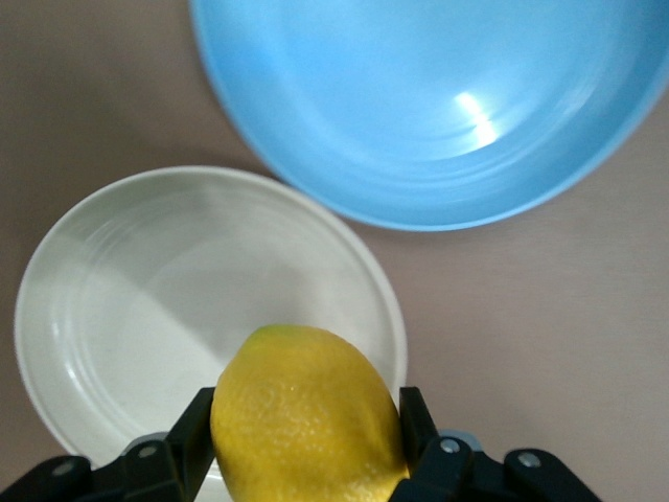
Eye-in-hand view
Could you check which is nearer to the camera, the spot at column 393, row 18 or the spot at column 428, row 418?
spot at column 428, row 418
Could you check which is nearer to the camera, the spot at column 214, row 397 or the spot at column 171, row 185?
spot at column 214, row 397
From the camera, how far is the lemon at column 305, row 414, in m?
0.124
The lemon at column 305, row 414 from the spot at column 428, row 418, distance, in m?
0.039
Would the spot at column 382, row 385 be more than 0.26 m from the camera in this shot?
no
